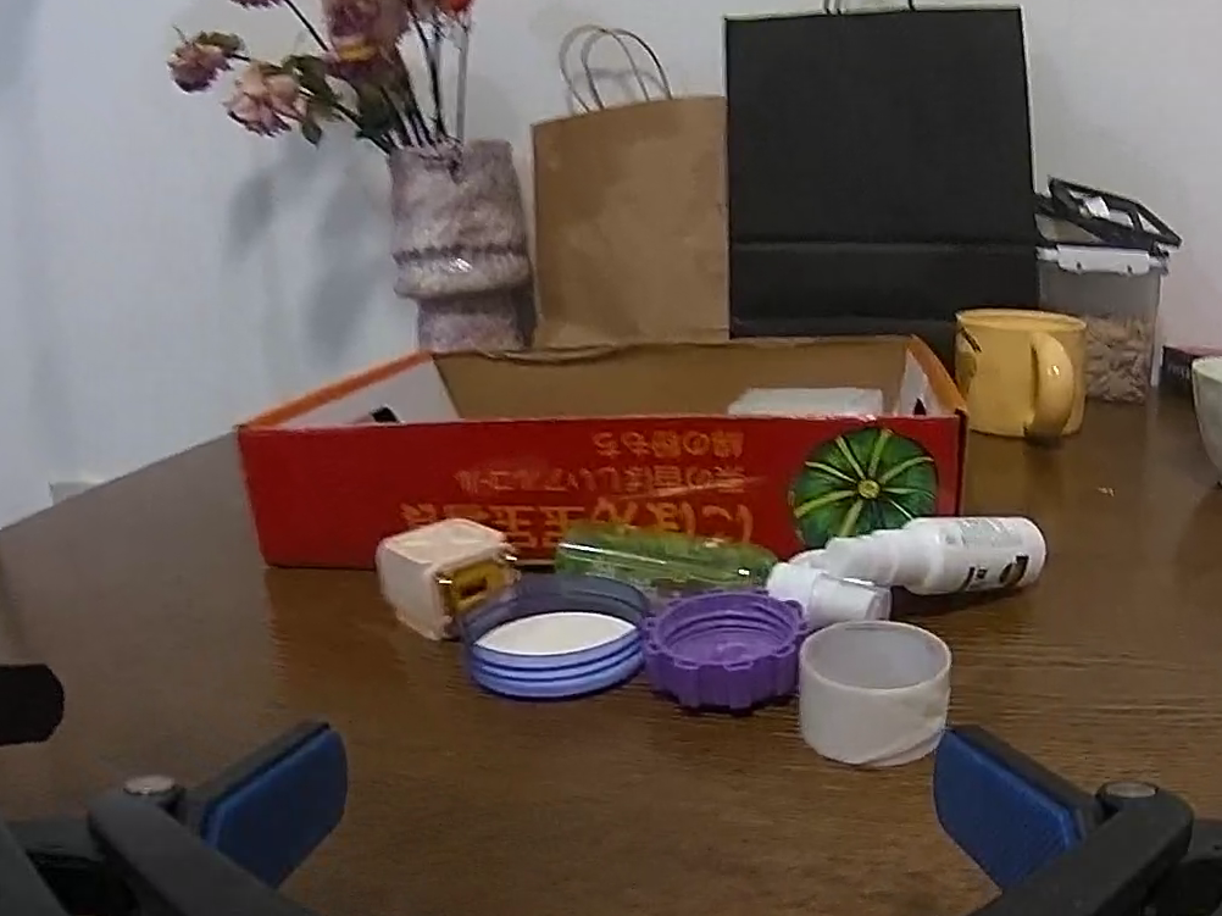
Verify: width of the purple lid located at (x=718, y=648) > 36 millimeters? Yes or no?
yes
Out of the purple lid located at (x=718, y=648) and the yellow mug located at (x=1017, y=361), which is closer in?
purple lid
